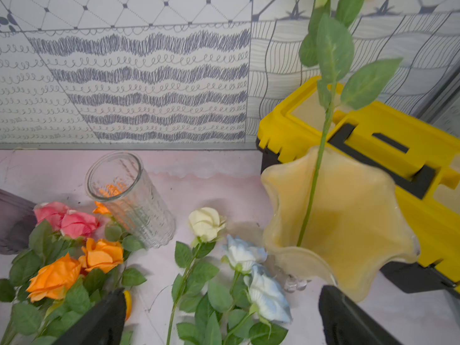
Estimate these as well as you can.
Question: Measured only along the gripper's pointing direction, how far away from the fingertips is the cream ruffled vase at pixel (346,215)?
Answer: 0.158 m

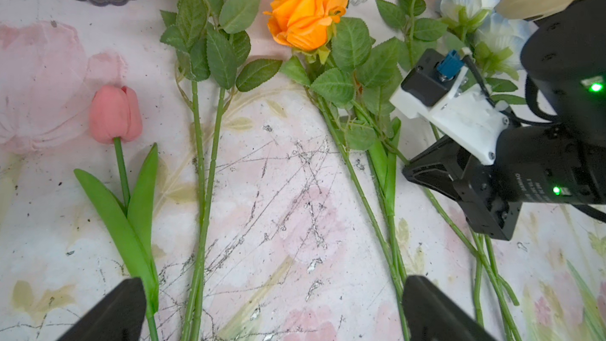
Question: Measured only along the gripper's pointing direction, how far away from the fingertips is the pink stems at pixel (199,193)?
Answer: 0.137 m

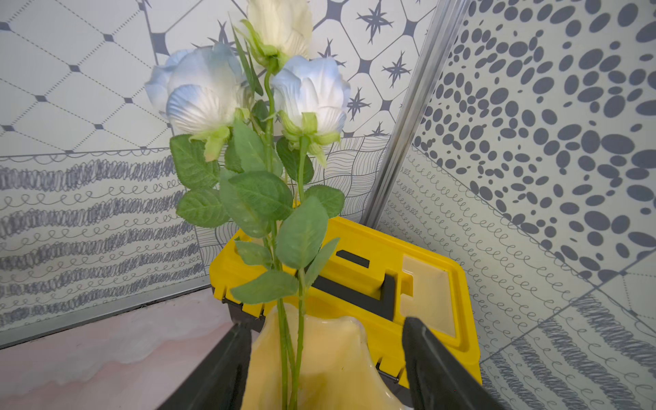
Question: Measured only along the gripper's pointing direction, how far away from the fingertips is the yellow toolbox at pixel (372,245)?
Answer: 0.228 m

